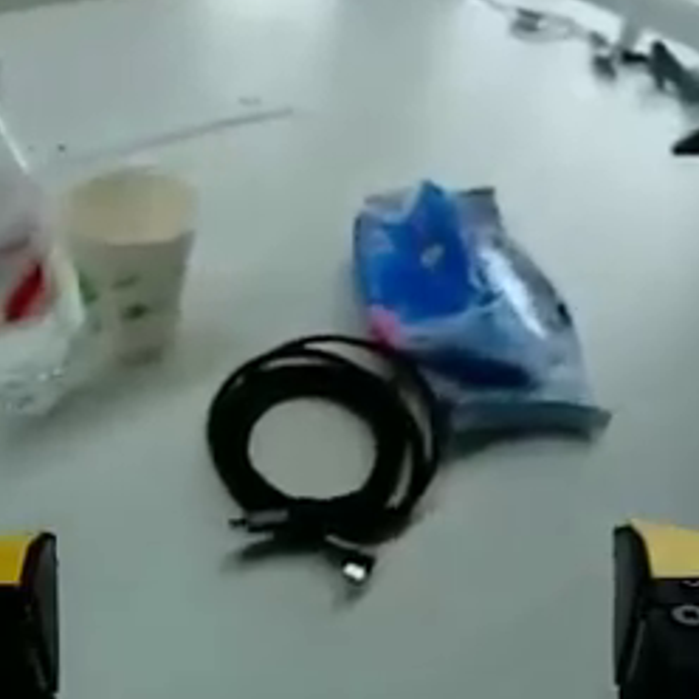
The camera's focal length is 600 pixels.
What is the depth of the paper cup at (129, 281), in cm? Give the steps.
Real size ≈ 10.2 cm
Opposite edges: (129, 170), (129, 362)
Apparent size = 362 − 170 = 192 px
Depth = focal length × real size ÷ apparent size = 600 × 10.2 ÷ 192 = 31.9 cm
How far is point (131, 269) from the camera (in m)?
0.27
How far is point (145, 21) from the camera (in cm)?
81.4
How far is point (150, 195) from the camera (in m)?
0.30
